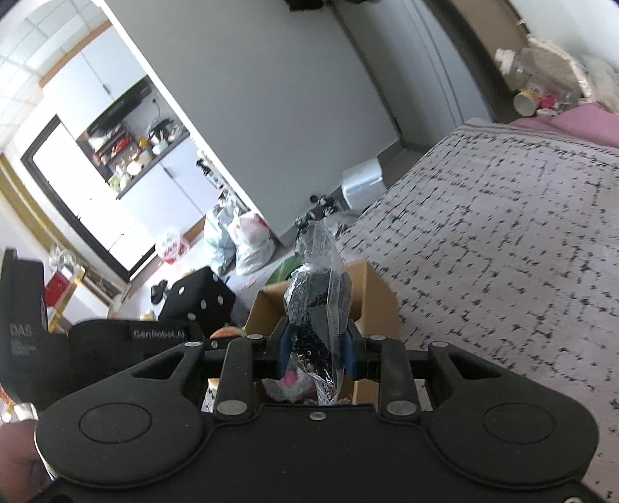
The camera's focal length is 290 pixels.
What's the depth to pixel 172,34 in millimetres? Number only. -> 825
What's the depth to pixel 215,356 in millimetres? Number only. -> 88
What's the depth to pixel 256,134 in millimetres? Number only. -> 1185
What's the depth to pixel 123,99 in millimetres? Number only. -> 1736
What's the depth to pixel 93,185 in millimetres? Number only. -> 2089
